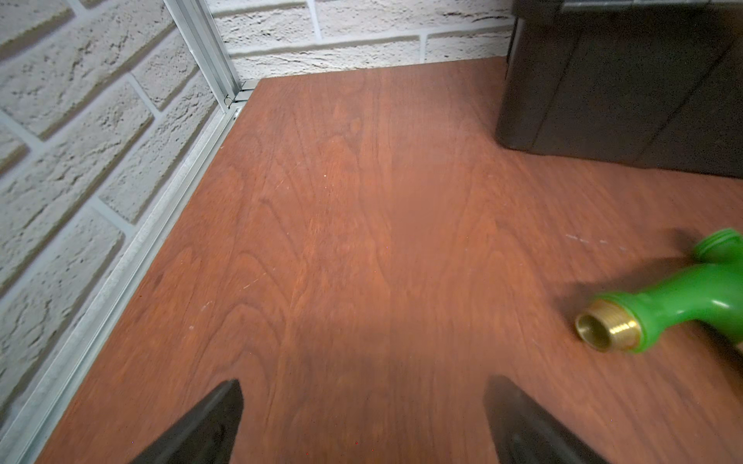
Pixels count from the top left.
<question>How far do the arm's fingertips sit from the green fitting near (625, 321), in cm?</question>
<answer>About 12.4 cm.</answer>
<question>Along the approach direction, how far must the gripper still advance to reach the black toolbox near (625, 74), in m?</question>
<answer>About 0.119 m.</answer>
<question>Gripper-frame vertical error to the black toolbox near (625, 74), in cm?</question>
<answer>9.8 cm up.</answer>
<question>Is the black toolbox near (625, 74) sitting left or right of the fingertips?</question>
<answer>Right.</answer>
